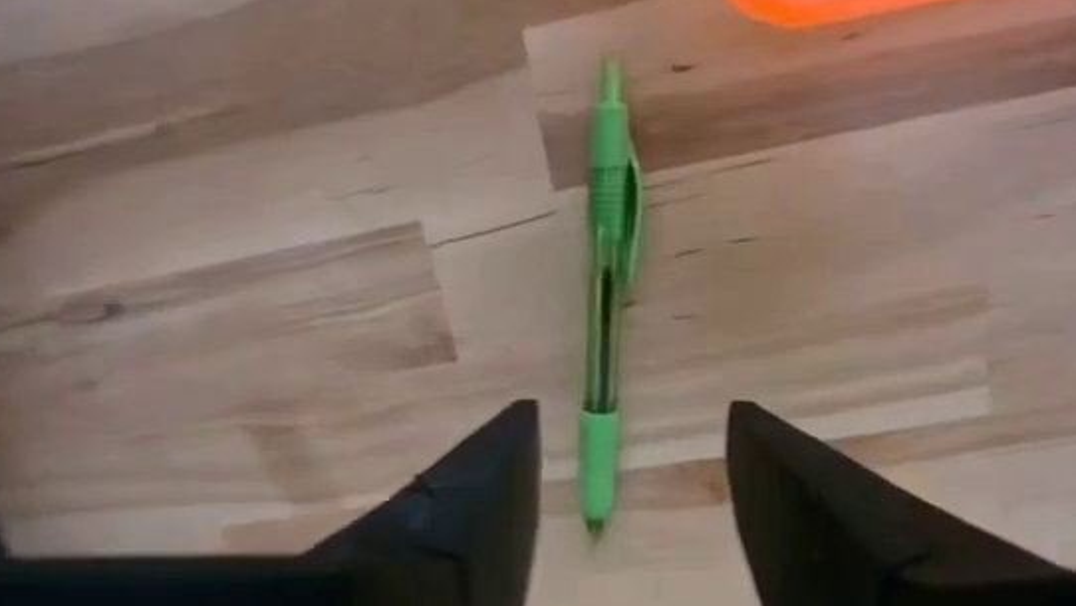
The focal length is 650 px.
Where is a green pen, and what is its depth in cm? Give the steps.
Position in the image: (606, 308)
Edge pixels: (606, 525), (619, 69)
Size in the image = sqrt((619 - 606)^2 + (525 - 69)^2) = 456 px
Physical size: about 13.6 cm
Depth = focal length * physical size / size in the image = 650 * 13.6 / 456 = 19.4 cm
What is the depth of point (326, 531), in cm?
21.5
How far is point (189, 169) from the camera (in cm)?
18.9
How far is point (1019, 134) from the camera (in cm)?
17.0
